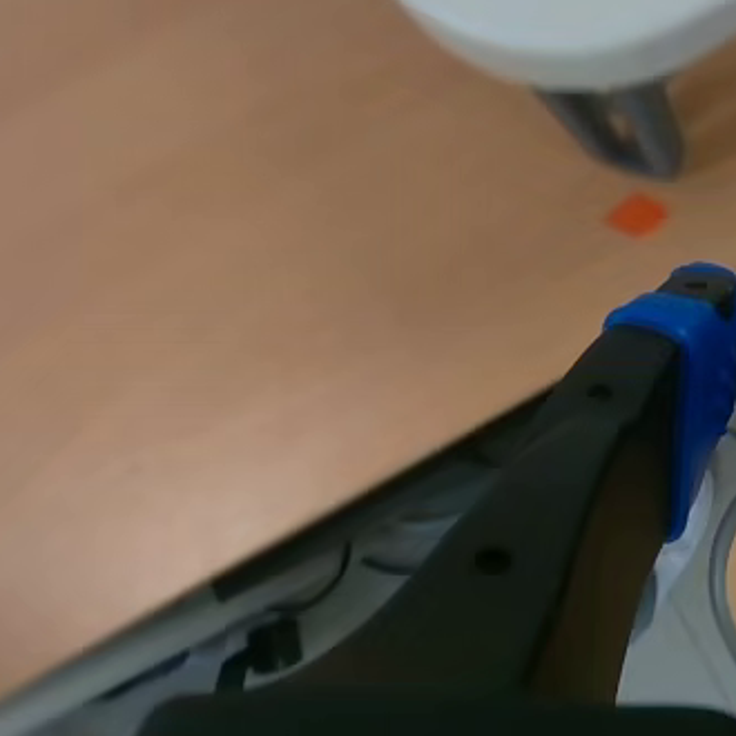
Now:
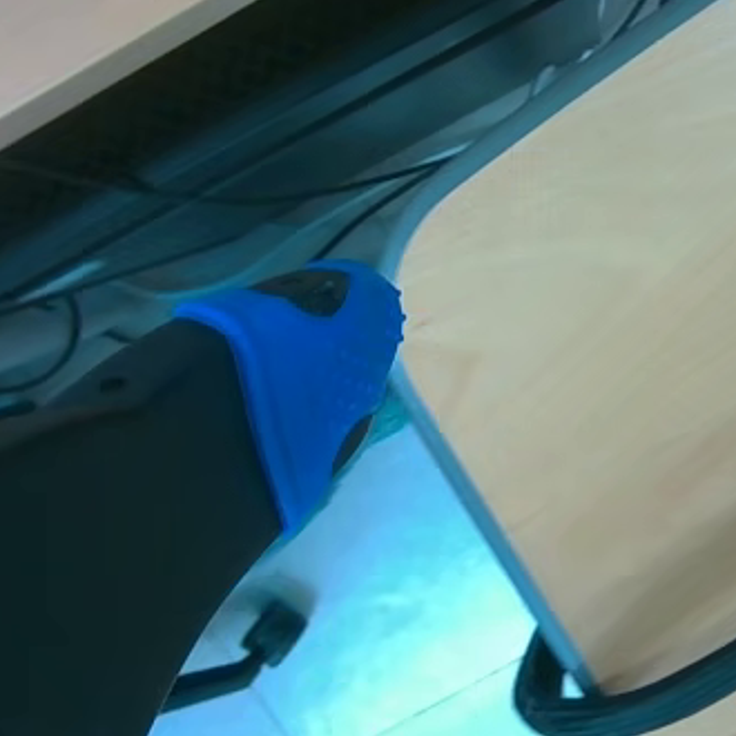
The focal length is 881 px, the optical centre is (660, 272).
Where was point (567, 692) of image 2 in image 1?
out of view
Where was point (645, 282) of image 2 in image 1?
out of view
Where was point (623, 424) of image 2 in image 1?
out of view
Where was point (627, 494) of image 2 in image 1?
out of view
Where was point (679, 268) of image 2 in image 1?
out of view
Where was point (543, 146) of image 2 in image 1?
out of view
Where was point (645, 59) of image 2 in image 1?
out of view
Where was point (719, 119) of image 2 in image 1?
out of view
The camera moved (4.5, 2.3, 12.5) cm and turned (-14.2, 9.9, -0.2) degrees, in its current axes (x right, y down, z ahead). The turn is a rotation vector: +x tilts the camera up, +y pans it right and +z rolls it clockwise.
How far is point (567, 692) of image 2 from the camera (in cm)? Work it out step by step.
Same point in image 1: out of view, so can't triangulate
Depth ≈ 31.5 cm
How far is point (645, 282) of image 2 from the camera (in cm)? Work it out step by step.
Same point in image 1: out of view, so can't triangulate
Depth ≈ 28.3 cm
